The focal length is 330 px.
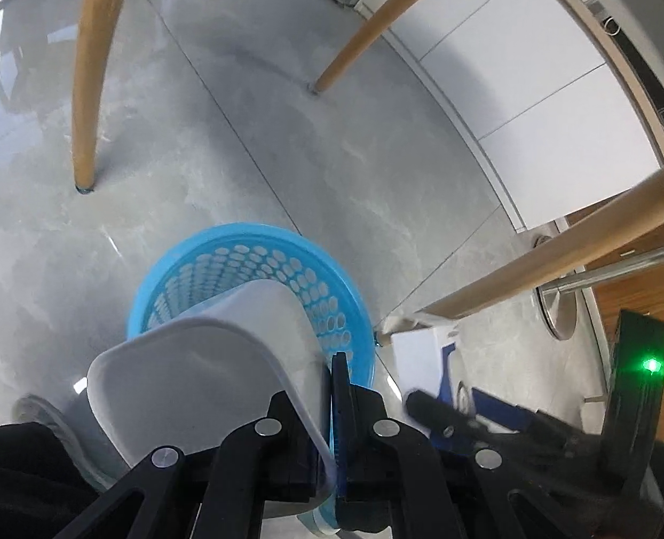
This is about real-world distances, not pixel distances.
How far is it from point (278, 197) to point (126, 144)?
13.49 inches

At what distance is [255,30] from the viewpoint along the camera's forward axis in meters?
0.780

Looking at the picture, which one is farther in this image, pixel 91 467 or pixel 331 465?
pixel 91 467

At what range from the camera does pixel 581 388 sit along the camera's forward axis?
1.230 meters

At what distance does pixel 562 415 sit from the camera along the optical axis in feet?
3.513

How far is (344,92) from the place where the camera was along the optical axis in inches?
34.02

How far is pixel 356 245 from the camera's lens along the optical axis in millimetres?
724

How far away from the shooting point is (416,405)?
0.560 ft

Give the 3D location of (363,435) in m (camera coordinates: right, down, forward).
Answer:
(0.008, 0.041, 0.075)

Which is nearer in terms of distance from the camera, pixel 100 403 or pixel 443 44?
pixel 100 403

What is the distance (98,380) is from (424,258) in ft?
2.629

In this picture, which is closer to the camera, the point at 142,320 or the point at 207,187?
the point at 142,320

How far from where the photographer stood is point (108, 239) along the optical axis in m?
0.472

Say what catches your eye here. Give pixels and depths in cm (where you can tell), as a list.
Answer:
- white plastic tray (192, 377)
- box (420, 355)
- blue perforated basket (213, 240): 32.3 cm

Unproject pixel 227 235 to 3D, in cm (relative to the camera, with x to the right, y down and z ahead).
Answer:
(-10.9, -3.7, 33.0)

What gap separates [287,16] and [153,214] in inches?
33.98

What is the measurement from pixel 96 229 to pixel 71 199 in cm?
8.6

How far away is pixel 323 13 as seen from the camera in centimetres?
97.6
